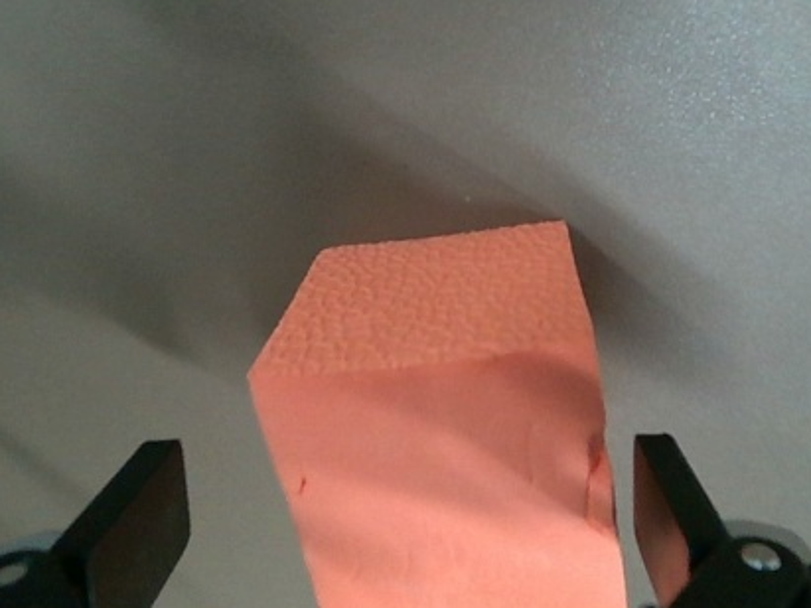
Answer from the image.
Tell me how far the end effector's fingertips are from the orange block seen at <437, 443>.
(A) 0.037 m (B) 0.021 m (C) 0.012 m (D) 0.065 m
A
